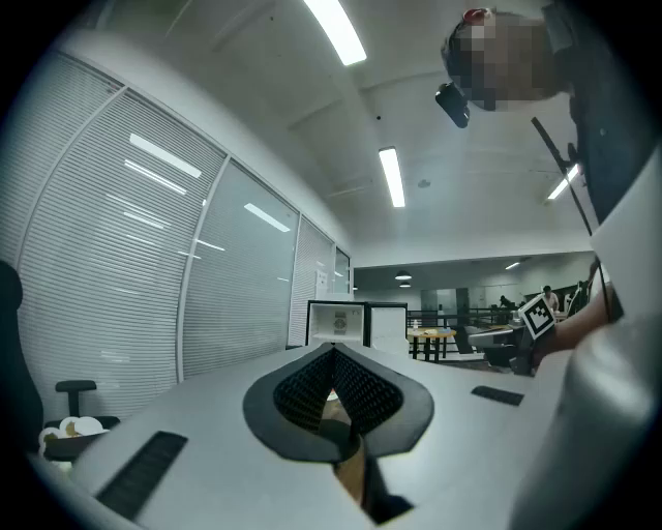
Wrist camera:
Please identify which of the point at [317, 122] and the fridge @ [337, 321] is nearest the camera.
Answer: The fridge @ [337, 321] is closer.
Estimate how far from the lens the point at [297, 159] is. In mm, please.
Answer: Roughly 2010 millimeters from the viewpoint.
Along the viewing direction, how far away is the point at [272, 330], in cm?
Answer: Depth: 153.0 centimeters.
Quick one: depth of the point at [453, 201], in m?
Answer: Looks like 2.827 meters.
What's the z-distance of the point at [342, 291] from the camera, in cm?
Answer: Around 349.1 centimeters.
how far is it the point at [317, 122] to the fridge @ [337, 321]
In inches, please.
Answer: Around 102.4 inches, point to point.
